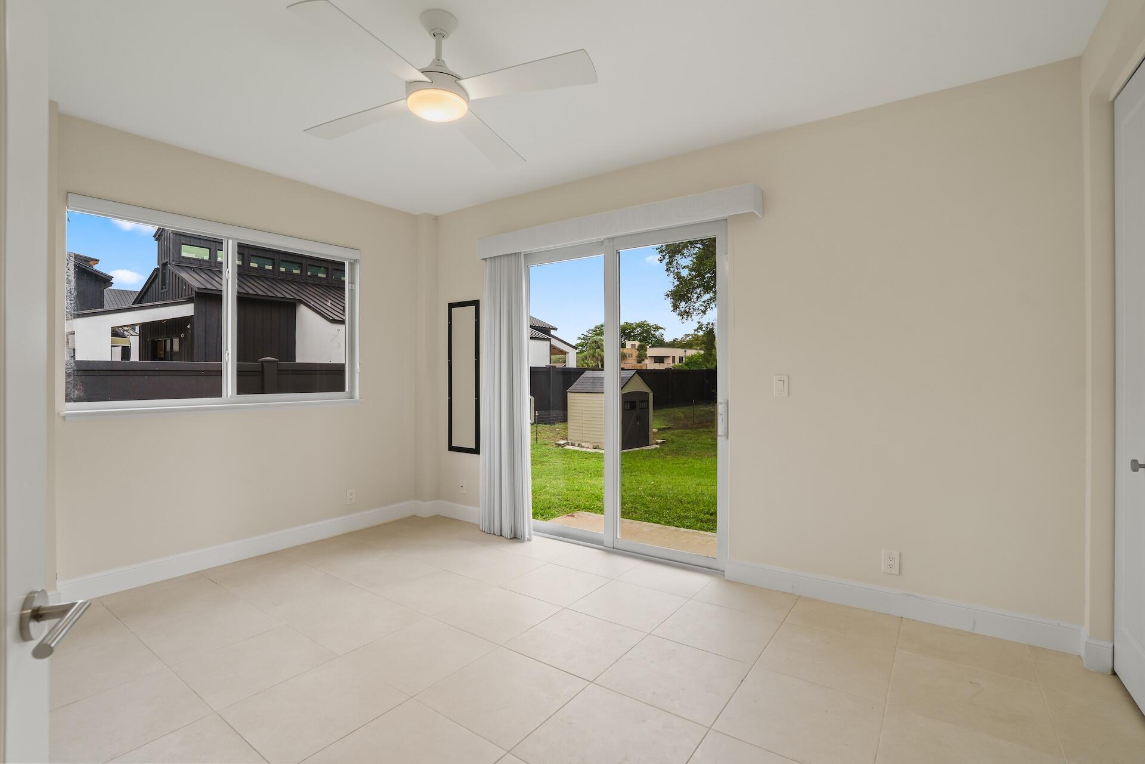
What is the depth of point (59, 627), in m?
0.64
